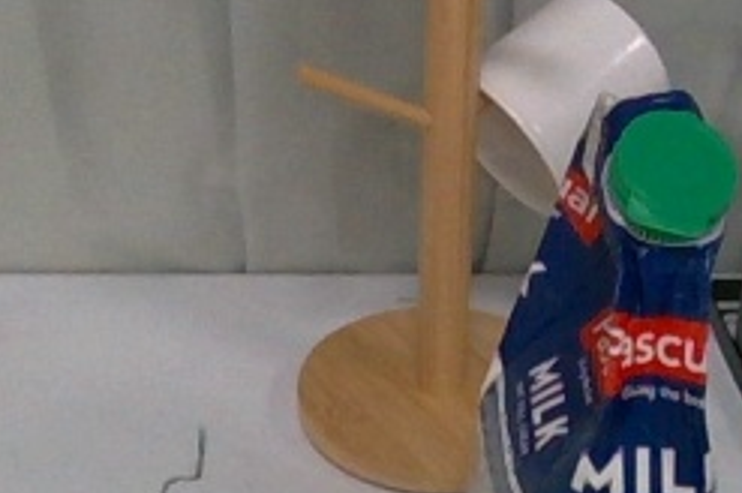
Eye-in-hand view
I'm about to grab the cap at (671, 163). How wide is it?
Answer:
29 millimeters.
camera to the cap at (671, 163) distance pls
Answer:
283 millimeters.
